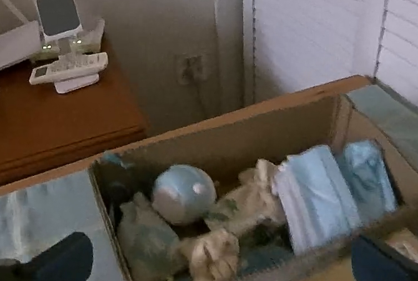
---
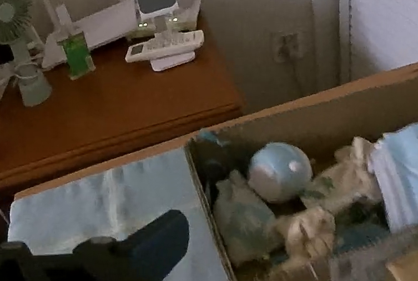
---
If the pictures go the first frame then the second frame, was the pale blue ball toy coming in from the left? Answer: yes
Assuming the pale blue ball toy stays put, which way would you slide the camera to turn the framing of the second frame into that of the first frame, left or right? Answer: right
